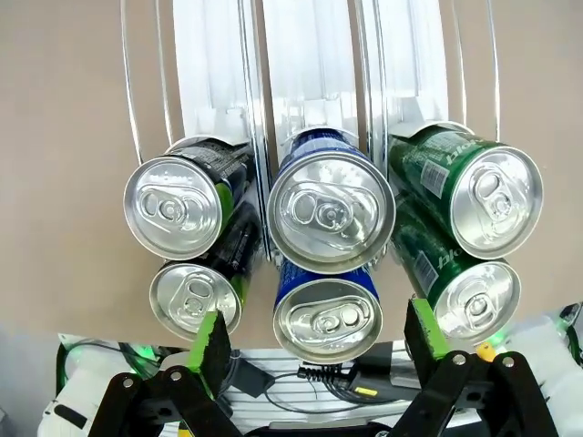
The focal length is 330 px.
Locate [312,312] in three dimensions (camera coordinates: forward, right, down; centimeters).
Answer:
(14.6, 1.0, 4.1)

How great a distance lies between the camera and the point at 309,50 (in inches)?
8.94

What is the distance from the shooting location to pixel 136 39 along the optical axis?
0.230 meters

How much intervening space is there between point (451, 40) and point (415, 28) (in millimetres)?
34

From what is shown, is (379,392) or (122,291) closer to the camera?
(122,291)

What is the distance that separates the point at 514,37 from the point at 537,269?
243 mm

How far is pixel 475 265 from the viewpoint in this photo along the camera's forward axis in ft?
0.440

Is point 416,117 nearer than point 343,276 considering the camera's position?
No

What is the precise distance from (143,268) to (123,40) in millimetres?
219

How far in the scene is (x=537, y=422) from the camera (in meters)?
0.062

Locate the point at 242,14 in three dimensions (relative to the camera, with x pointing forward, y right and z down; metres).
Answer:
(0.218, -0.037, -0.161)

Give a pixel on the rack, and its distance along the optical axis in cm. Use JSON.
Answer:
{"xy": [218, 73], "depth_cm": 23.5}

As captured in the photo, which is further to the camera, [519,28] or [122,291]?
[122,291]

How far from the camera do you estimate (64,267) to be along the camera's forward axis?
12.48 inches

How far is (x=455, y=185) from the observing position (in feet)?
0.405

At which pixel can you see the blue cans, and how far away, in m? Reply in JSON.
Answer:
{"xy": [329, 211], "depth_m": 0.130}

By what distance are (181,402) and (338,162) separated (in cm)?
10.1

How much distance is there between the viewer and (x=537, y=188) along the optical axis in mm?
120

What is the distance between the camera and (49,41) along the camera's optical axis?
227 millimetres
